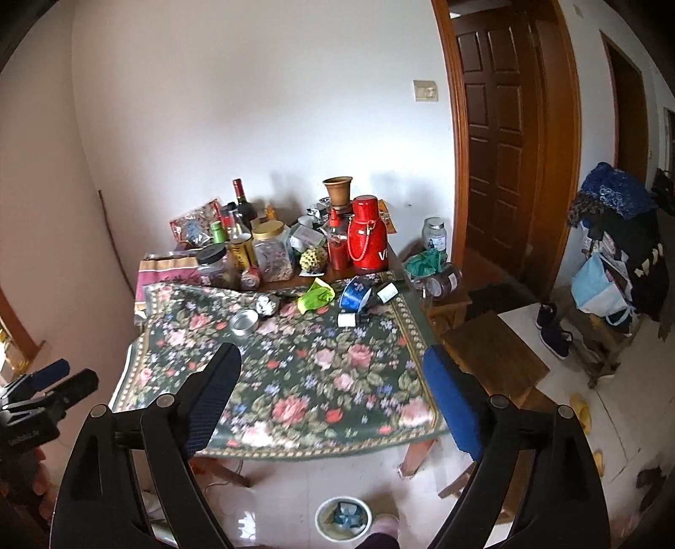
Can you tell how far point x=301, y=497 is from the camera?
I'd estimate 74.9 cm.
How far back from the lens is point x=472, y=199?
Looks like 173.2 cm.
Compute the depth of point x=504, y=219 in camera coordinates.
I'd say 149.7 cm.
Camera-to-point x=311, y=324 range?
Maybe 55.8 cm.
